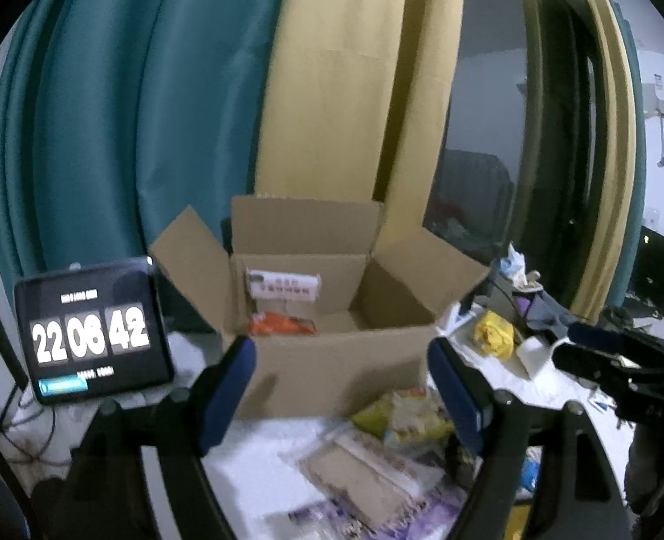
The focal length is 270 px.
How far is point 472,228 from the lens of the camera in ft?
2.996

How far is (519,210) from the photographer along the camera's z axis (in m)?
1.004

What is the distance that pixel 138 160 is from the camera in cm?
26.4

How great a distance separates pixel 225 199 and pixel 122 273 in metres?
0.209

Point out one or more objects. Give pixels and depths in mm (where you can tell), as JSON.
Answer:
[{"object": "orange packet", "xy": [281, 325], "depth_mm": 402}, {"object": "clock", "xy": [91, 329]}, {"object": "open cardboard box", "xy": [323, 370], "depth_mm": 287}]

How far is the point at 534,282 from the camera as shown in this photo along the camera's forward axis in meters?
0.524

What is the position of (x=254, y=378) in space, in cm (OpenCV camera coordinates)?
(-8.2, 11.4, 26.6)

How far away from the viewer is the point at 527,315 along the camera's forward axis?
17.91 inches

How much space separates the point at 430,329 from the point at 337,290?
249mm

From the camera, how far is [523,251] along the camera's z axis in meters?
1.020

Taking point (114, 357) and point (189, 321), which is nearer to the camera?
point (114, 357)

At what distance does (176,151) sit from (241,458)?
39.9 cm

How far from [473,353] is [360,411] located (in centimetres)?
26.3

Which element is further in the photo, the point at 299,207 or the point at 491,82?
the point at 491,82

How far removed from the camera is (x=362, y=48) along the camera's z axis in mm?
315

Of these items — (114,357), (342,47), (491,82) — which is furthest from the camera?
(491,82)

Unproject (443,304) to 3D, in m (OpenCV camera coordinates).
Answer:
(0.154, 0.048, 0.354)

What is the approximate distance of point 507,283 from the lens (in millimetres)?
513
